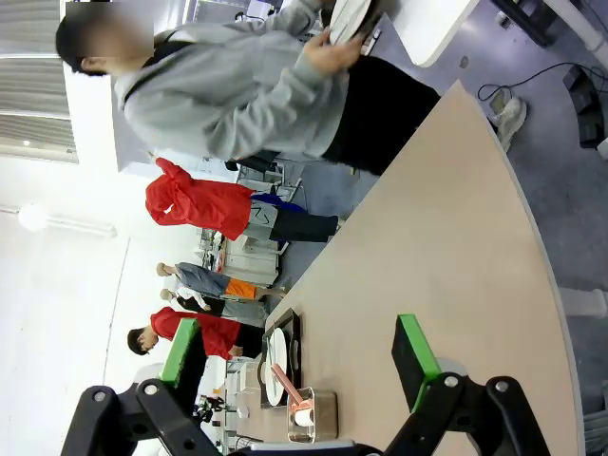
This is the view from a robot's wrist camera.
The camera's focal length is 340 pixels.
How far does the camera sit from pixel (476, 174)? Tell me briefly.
About 40.7cm.

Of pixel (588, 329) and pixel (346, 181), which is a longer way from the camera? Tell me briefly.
Pixel (346, 181) is more distant.

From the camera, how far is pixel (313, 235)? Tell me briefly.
Around 288.5cm.

